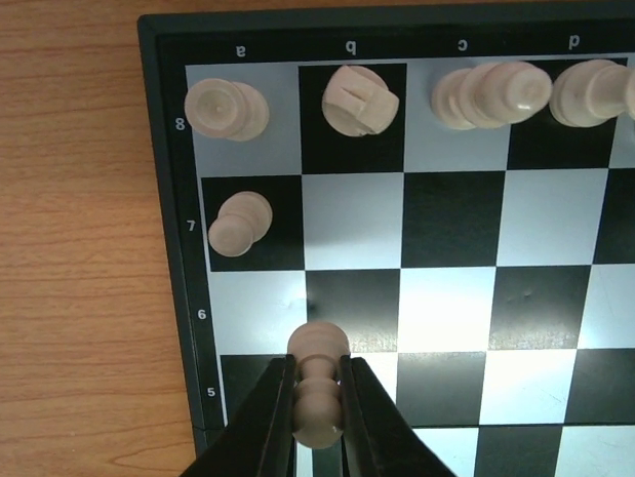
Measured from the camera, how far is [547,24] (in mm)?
112

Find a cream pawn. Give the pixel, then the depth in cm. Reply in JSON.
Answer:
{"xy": [319, 412], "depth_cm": 8.1}

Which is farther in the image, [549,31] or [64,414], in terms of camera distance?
[64,414]

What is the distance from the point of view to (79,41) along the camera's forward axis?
0.129 m

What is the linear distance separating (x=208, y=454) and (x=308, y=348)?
0.144 ft

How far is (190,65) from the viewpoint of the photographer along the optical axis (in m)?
0.116

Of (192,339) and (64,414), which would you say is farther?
(64,414)

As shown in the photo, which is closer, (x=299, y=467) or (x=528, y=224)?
(x=528, y=224)

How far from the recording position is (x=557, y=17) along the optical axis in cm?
11.1

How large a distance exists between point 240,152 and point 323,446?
0.084m

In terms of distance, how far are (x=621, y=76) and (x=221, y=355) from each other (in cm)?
14.3

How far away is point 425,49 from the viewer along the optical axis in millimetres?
114

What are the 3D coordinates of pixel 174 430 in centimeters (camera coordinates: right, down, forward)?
(-6.1, 8.2, 17.1)

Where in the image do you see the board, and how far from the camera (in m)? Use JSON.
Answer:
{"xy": [170, 246], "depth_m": 0.132}

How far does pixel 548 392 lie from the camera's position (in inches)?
5.70

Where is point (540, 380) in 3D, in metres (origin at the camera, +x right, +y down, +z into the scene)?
(0.080, 0.051, 0.143)

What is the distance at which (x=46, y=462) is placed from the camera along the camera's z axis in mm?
176

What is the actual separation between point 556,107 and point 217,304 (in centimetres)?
12.1

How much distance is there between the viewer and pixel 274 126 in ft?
0.395
